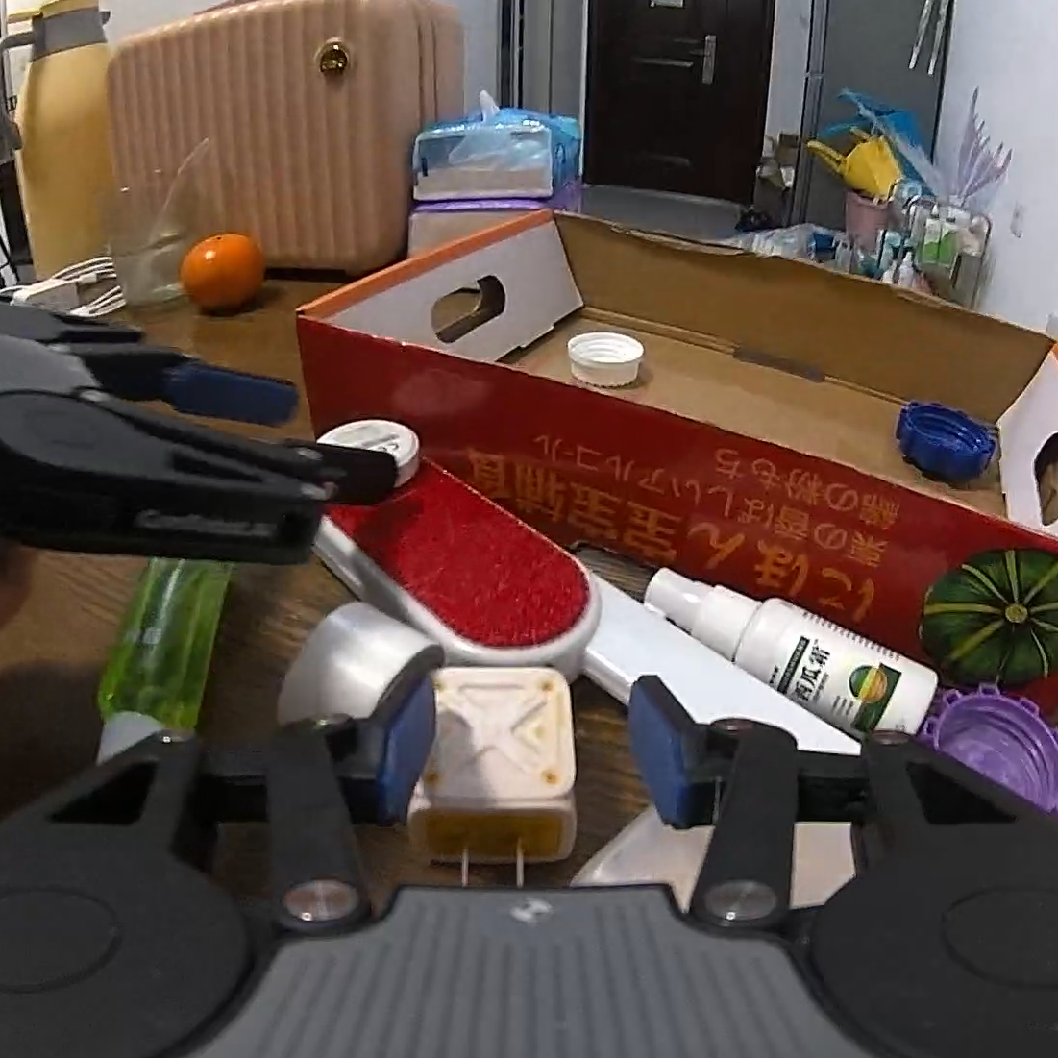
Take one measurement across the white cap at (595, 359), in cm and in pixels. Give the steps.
True size: about 3.9 cm
Endpoints: (569, 359), (642, 359)
Apparent size = 642 - 569 = 73 px
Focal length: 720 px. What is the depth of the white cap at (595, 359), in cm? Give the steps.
Distance from the camera = focal length * true size / apparent size = 720 * 3.9 / 73 = 38.5 cm
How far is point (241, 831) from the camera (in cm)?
15.8
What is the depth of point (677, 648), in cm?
20.2
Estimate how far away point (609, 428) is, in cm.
23.0
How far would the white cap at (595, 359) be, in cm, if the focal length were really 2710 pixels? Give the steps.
Distance from the camera = focal length * true size / apparent size = 2710 * 3.9 / 73 = 144.8 cm
